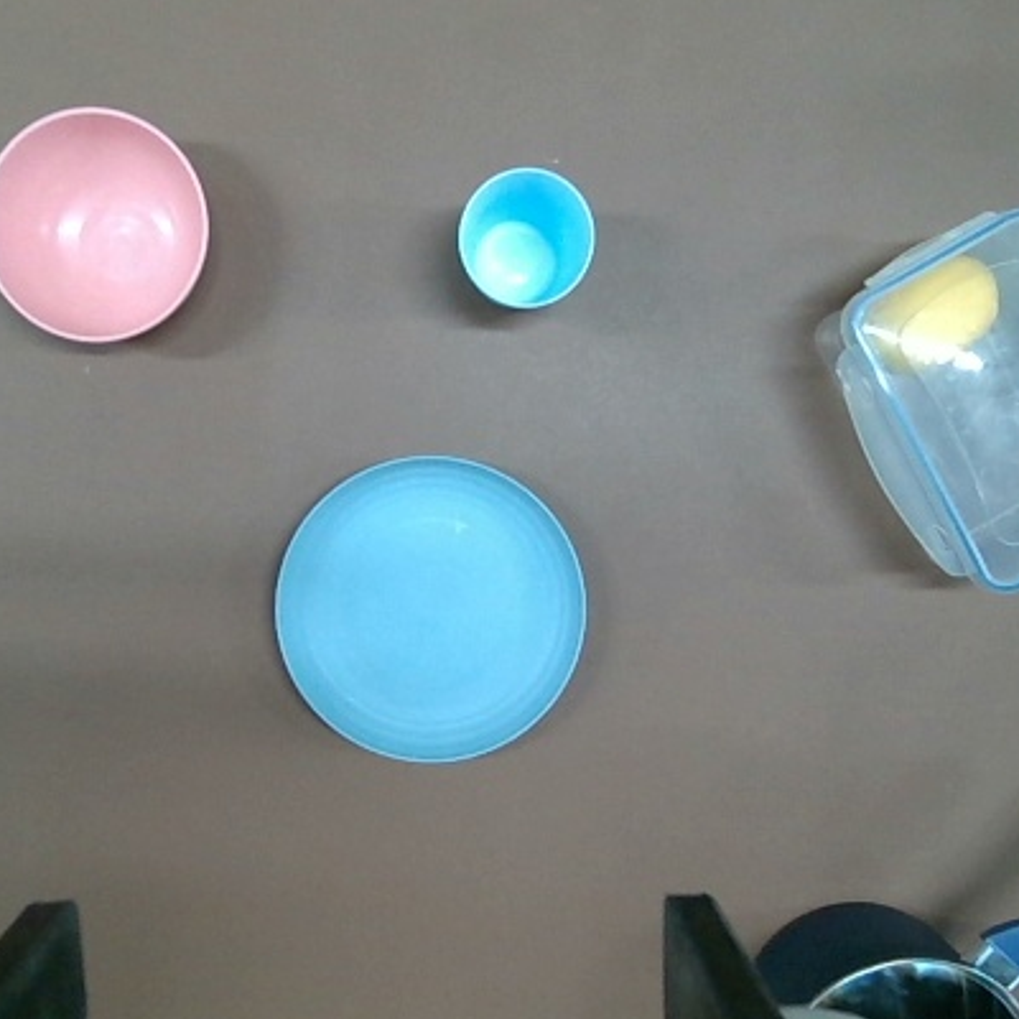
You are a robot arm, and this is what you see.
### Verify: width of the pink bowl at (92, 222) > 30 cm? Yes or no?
no

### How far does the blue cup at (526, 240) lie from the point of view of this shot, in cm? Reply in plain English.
Depth: 62.4 cm.

